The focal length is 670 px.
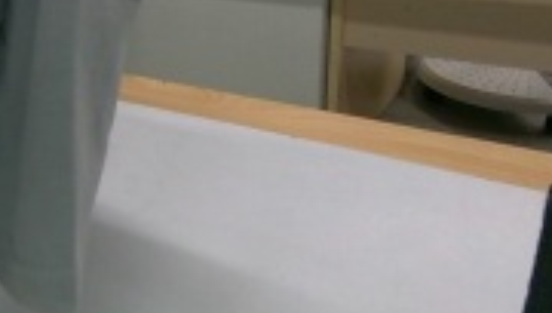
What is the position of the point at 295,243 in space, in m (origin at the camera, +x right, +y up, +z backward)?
(0.009, -0.046, -0.359)

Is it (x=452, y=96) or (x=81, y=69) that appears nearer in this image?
(x=81, y=69)

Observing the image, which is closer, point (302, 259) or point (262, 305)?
point (262, 305)

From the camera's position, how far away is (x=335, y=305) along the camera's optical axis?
1.040ft

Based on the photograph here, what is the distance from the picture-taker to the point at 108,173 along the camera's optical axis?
423 millimetres

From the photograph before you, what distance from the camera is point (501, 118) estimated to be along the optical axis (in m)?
2.010

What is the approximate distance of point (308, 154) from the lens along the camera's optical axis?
17.70 inches

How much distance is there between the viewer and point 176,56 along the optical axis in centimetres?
173.2

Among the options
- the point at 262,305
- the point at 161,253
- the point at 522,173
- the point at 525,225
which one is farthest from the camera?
the point at 522,173

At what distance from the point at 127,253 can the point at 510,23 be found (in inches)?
49.23

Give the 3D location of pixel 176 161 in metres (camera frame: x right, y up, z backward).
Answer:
(-0.067, -0.003, -0.440)

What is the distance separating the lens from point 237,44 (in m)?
1.651

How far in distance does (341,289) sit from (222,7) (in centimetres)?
136.8

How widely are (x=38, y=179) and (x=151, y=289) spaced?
11.0 cm

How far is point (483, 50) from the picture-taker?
1.480 meters

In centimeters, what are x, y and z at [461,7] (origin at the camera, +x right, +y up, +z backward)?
(36.4, 30.1, -145.4)

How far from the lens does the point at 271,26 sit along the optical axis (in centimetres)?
159.7

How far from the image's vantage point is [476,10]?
144.4cm

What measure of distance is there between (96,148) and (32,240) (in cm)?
4.1

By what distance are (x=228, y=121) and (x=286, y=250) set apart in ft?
0.683

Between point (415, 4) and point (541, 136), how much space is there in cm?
63.1

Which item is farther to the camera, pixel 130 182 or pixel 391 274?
pixel 130 182

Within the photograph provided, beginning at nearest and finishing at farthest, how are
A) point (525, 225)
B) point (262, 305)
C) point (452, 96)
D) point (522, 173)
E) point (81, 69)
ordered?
point (81, 69)
point (262, 305)
point (525, 225)
point (522, 173)
point (452, 96)
